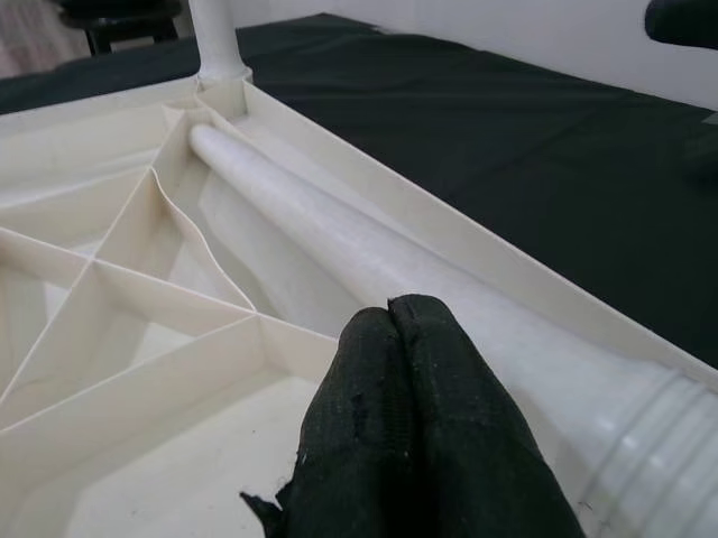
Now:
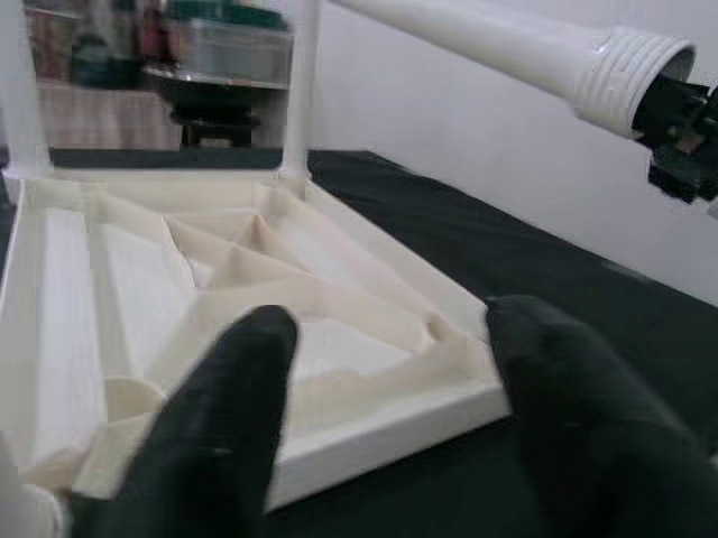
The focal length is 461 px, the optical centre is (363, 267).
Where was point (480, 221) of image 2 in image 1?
[503, 86]
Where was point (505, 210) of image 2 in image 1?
[531, 60]
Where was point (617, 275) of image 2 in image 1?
out of view
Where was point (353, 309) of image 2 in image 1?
hidden
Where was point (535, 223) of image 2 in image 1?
[578, 71]
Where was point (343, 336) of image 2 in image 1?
hidden
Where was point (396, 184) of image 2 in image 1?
[373, 54]
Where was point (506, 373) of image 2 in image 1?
on the gripper
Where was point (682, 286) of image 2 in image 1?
out of view
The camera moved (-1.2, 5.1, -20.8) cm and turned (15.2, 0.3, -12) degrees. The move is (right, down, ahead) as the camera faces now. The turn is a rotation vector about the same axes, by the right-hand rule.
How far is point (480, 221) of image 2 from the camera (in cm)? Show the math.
In image 1: (503, 86)
Lens distortion: small
Corrected for the turn = (503, 86) rotated by (-15.2, -0.3, 12) degrees = (513, 246)
Disparity in x = 513 - 480 = 33 px
Pixels from centre = 513 - 363 = 150 px
Depth = (focal length * move right - pixels from centre * move ahead) / disparity = (461 * (-1.2) - 150 * (-20.8)) / 33 = (-553.2 - (-3120)) / 33 = 2566.8 / 33 = 77.8 cm
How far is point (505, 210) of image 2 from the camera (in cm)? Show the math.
In image 1: (531, 60)
Lens distortion: small
Corrected for the turn = (531, 60) rotated by (-15.2, -0.3, 12) degrees = (541, 229)
Disparity in x = 541 - 505 = 36 px
Pixels from centre = 541 - 363 = 178 px
Depth = (focal length * move right - pixels from centre * move ahead) / disparity = (461 * (-1.2) - 178 * (-20.8)) / 36 = (-553.2 - (-3702.4)) / 36 = 3149.2 / 36 = 87.5 cm
